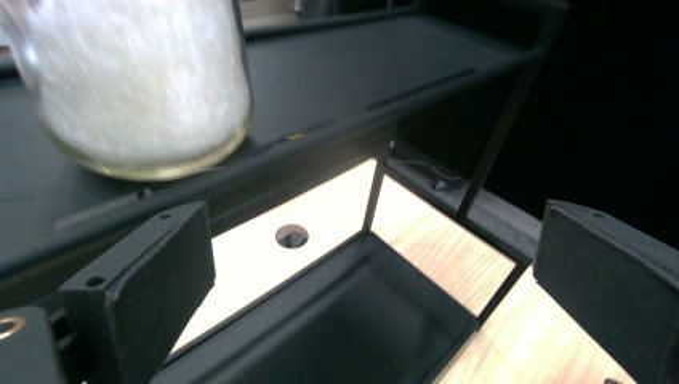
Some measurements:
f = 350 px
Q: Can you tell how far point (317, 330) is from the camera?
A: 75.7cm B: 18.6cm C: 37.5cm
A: C
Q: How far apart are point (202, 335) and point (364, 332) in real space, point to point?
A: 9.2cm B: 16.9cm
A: B
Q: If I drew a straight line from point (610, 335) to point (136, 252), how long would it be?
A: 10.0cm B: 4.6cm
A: A
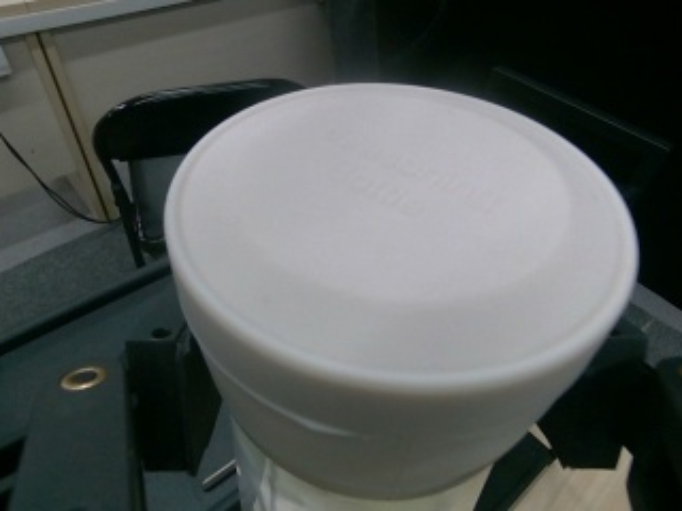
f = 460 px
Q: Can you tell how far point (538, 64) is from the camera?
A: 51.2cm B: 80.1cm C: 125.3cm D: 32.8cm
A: C
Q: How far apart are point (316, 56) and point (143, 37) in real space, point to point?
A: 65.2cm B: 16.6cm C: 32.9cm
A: A
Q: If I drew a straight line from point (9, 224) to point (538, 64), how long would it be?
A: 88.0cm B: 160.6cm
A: B
